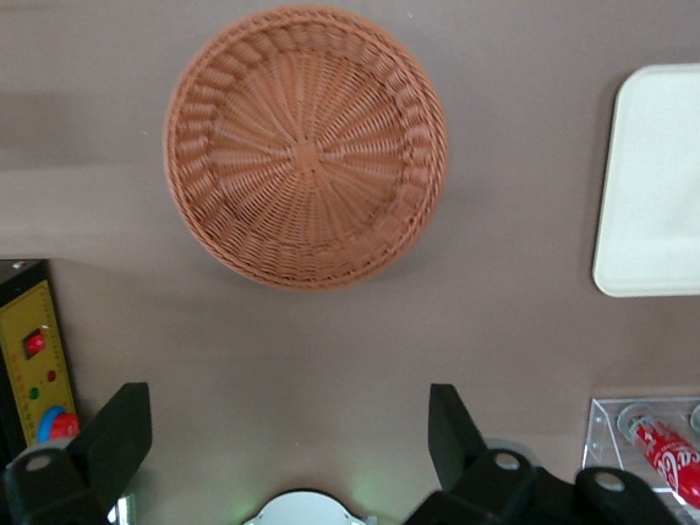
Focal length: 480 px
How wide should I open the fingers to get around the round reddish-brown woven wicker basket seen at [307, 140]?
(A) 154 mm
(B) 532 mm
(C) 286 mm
C
